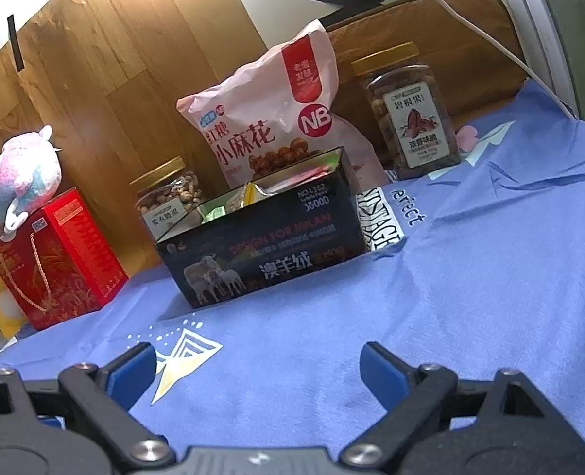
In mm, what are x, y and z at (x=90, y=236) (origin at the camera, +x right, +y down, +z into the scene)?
(-337, -5, 539)

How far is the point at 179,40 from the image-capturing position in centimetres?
47.0

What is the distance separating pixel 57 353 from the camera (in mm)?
409

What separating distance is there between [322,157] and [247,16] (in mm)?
261

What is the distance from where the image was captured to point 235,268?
1.134 feet

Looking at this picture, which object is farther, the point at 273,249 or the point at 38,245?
the point at 38,245

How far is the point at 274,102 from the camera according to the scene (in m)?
0.451

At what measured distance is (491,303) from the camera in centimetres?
19.8

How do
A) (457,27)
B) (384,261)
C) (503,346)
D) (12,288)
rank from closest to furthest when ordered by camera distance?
(503,346) < (384,261) < (457,27) < (12,288)

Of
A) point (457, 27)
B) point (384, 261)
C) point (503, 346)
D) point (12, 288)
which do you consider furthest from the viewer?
point (12, 288)

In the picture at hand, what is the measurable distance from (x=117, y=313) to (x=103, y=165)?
0.269 metres

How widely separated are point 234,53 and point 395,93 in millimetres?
245

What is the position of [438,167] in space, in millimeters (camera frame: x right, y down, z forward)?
(187, -91, 430)

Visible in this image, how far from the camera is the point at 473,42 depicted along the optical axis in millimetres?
444

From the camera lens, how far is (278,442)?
0.179m

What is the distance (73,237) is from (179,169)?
207 millimetres

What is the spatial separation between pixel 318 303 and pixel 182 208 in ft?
0.919

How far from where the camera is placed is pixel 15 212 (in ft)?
1.438

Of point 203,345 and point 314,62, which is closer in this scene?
point 203,345

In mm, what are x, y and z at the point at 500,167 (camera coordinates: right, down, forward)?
(214, -73, 321)

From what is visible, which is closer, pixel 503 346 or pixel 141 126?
pixel 503 346

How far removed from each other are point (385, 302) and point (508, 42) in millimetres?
504

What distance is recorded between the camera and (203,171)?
554 millimetres
